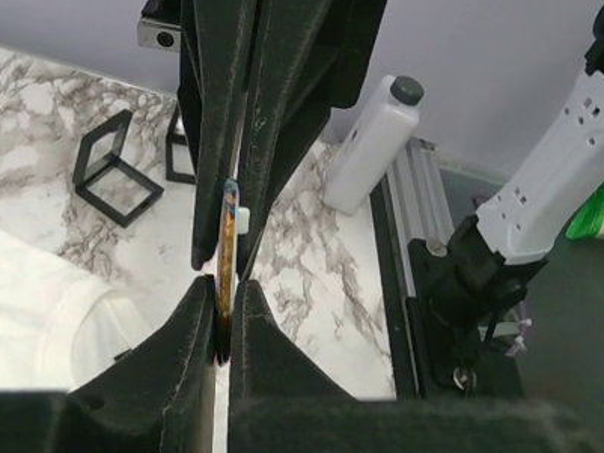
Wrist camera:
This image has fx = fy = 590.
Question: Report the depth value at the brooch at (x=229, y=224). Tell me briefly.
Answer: Around 13.7 centimetres.

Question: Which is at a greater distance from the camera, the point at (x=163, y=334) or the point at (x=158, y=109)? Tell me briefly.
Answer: The point at (x=158, y=109) is the farther one.

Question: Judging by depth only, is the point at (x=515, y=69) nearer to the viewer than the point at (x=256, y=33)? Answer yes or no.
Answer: No.

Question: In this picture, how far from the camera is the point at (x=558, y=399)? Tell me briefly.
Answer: Roughly 69.2 centimetres.

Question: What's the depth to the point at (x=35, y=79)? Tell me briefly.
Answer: Roughly 68.4 centimetres from the viewpoint.

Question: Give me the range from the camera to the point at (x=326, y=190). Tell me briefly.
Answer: The point at (x=326, y=190) sits about 74.5 centimetres away.

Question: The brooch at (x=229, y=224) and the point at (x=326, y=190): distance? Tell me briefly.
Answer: Close to 61.1 centimetres.

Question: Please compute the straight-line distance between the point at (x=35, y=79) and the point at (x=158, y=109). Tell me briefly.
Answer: 15.2 centimetres

